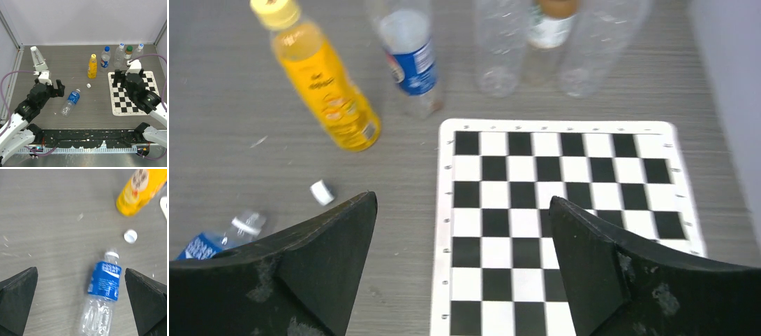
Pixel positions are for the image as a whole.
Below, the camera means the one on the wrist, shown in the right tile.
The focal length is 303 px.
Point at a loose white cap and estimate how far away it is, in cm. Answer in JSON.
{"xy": [322, 191], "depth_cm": 39.5}
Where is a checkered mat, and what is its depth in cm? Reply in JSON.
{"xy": [523, 219], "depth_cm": 38.9}
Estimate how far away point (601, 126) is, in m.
0.436
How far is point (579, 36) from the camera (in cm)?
36.5
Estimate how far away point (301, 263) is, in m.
0.086
